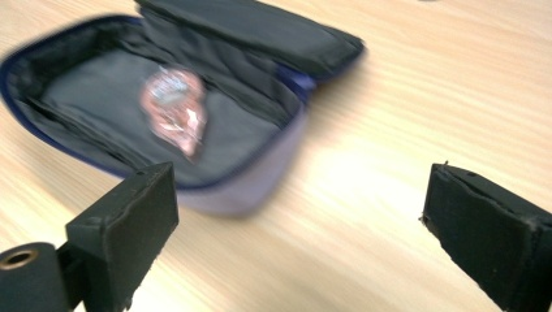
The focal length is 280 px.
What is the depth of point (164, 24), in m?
0.248
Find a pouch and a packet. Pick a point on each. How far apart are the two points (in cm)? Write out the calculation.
Pouch: pixel (249, 130), depth ≈ 21.6 cm
Packet: pixel (176, 107), depth ≈ 22.5 cm
Difference across the image ≈ 6.2 cm
Depth difference = 22.5 − 21.6 = 0.9 cm
Straight-line distance = √(difference across the image² + depth difference²) = √(6.2² + 0.9²) = 6.3 cm
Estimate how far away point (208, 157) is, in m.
0.202
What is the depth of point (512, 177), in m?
0.195
